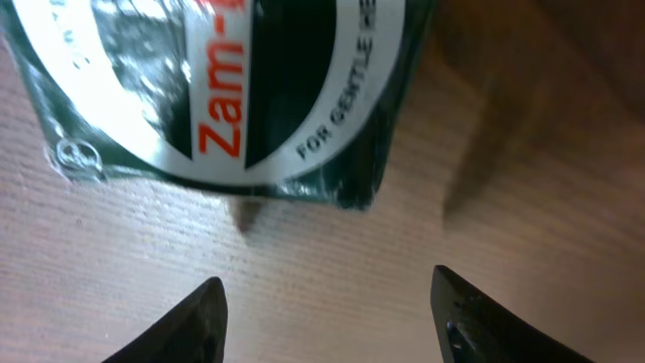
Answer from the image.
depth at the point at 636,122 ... 0.09 meters
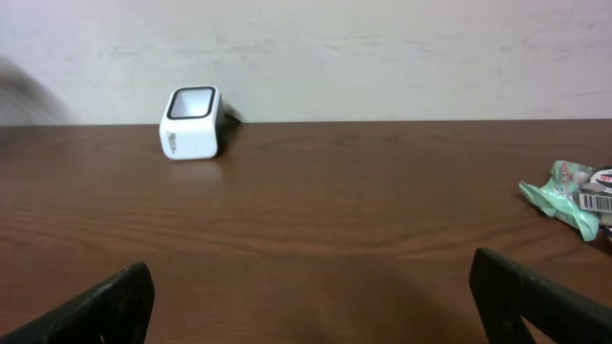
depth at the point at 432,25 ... 0.52 meters
